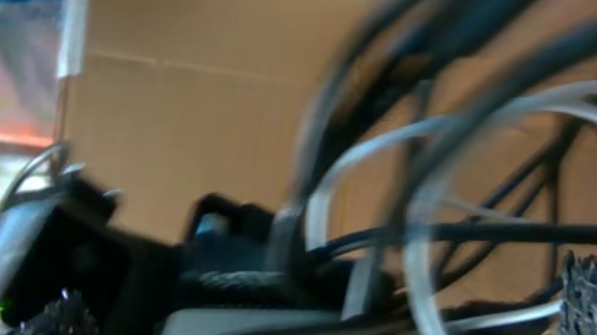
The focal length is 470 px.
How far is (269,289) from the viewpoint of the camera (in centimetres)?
16.1

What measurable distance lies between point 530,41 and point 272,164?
2.054ft

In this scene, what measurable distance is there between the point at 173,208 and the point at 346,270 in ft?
2.855

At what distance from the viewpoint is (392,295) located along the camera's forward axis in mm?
139

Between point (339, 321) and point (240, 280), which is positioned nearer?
point (339, 321)

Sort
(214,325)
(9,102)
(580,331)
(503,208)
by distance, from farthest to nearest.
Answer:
(9,102)
(503,208)
(214,325)
(580,331)

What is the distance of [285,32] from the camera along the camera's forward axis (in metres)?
1.015

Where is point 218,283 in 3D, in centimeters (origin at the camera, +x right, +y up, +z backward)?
(-2.8, -4.1, -17.0)

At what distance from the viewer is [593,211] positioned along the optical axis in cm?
37.7

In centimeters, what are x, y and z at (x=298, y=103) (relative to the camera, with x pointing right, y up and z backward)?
(0.1, 13.9, -102.2)

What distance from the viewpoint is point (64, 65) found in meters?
0.934

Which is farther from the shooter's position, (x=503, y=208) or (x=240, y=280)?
(x=503, y=208)

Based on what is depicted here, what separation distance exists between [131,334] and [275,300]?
0.055m

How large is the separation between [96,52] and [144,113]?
0.153 metres

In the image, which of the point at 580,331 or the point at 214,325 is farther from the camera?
the point at 214,325

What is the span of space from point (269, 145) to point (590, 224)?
2.302 ft

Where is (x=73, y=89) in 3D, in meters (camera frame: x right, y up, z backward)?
(-0.446, 0.156, -0.937)

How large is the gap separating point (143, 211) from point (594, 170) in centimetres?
81.3

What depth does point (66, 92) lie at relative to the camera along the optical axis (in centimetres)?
93.5

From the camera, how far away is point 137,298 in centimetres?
17.7

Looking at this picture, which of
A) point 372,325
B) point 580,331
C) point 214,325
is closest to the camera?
point 580,331

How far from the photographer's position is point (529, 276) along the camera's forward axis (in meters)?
0.443

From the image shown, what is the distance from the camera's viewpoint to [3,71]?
915 millimetres
